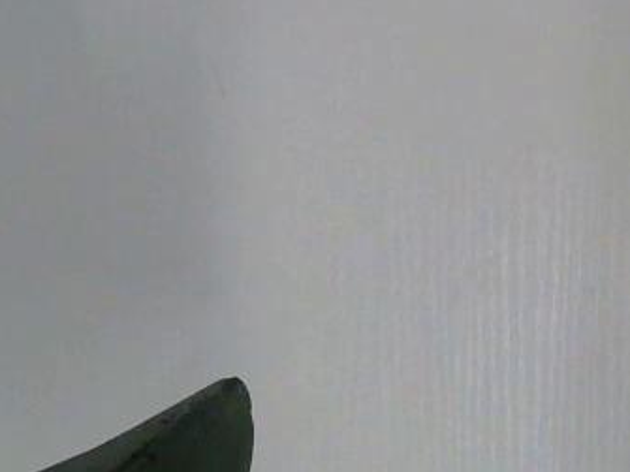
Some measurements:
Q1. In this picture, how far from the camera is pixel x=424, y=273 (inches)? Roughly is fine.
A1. The depth is 9 in.

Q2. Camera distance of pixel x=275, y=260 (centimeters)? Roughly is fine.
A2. 22 cm from the camera.

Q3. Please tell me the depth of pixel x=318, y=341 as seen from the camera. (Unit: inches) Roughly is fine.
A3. 9 in.

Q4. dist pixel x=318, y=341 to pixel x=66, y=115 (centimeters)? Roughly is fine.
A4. Just about 8 cm.

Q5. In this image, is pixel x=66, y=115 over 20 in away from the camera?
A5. No

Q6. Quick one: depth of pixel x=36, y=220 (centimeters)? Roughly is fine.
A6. Its depth is about 21 cm.

